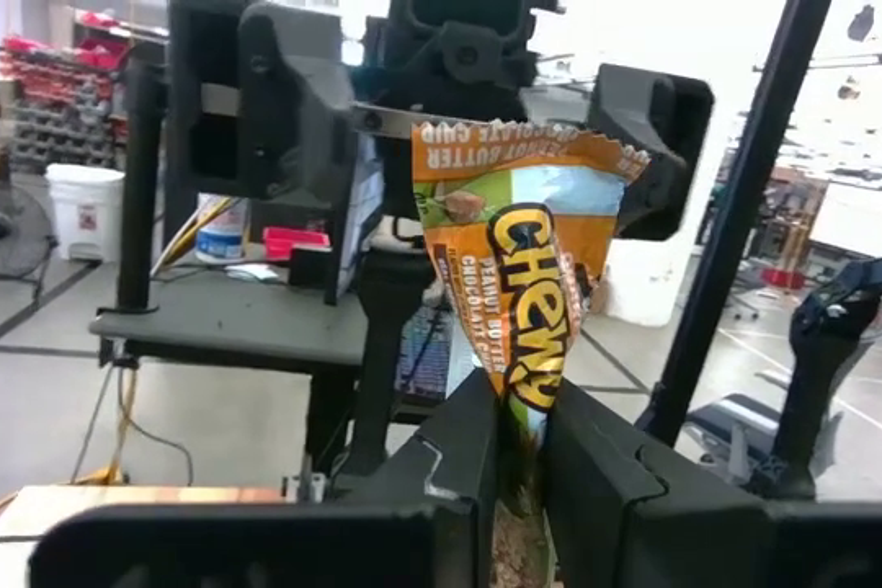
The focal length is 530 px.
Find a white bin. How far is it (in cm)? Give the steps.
Location: (82, 187)
Endpoints: (80, 259), (85, 167)
Size in the image = √((85 − 80)² + (259 − 167)²) = 92 px
Physical size ≈ 59.1 cm
Distance = focal length × physical size ÷ size in the image = 530 × 59.1 ÷ 92 = 340.5 cm
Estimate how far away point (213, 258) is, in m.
1.149
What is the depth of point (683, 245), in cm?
421.7
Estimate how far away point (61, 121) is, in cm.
378.9
